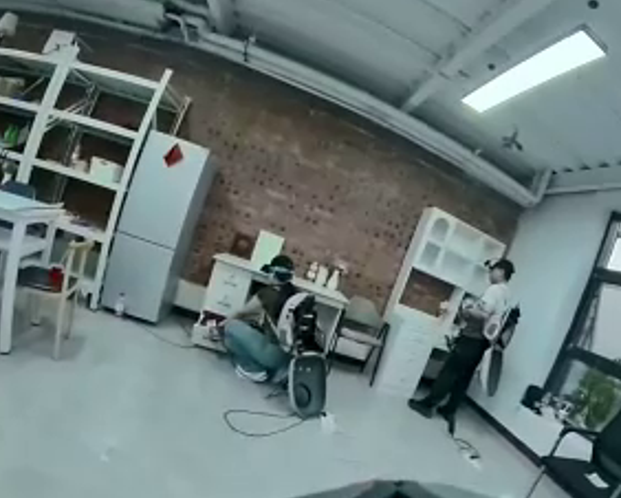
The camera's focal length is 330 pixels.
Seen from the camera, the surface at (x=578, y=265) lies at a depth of 2.54 m.
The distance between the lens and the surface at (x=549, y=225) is 3.06 m.
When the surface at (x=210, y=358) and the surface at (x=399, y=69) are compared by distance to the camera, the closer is the surface at (x=210, y=358).
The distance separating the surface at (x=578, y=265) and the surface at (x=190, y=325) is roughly 3.71 m.
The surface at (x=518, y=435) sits 2.29 m from the camera.
